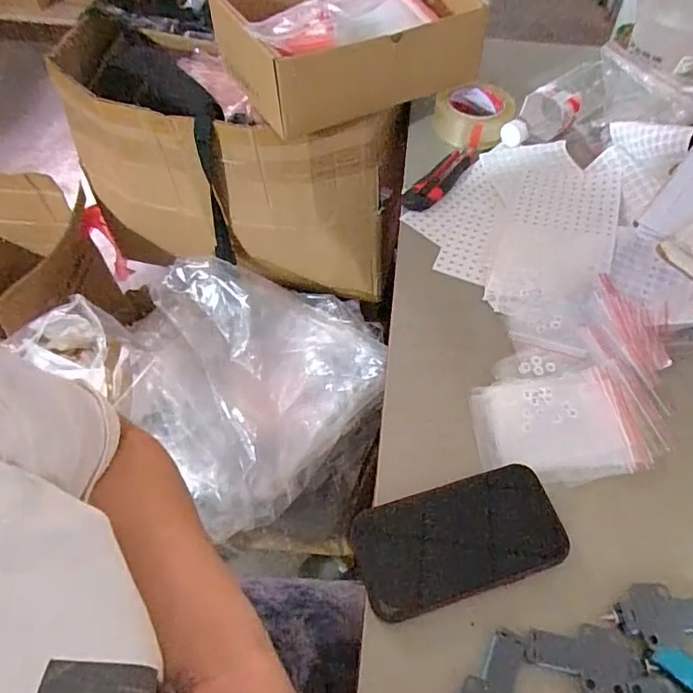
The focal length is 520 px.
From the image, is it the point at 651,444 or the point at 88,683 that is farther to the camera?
the point at 651,444

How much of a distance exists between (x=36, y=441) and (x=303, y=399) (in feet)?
1.938

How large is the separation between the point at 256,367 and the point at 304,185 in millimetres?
313

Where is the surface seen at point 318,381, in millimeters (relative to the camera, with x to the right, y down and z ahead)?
(-45, 56, 875)

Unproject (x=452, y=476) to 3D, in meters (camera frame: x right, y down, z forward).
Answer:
(0.091, 0.109, 0.449)

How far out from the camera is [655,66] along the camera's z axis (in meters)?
0.671

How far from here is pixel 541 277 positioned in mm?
579

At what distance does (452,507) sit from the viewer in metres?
0.433

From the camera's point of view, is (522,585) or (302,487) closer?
(522,585)

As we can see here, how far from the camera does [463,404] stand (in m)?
0.487

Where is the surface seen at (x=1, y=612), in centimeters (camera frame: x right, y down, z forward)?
(-14.4, 11.1, 23.2)

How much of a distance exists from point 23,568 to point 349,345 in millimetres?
661

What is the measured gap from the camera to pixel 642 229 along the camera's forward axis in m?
0.476

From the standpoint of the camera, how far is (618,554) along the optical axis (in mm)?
416

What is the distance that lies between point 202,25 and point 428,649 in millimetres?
985

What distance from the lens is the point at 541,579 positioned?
40.8 cm

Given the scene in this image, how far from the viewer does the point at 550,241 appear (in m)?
0.609

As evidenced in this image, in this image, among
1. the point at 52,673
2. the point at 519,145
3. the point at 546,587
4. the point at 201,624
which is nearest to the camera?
the point at 52,673

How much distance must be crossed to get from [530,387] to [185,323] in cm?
59.9

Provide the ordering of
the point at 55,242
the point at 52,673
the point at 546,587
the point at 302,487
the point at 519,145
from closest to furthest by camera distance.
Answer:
the point at 52,673 → the point at 546,587 → the point at 519,145 → the point at 302,487 → the point at 55,242

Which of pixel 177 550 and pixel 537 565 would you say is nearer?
pixel 177 550

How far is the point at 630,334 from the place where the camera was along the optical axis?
532mm

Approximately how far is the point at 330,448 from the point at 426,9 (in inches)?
25.71
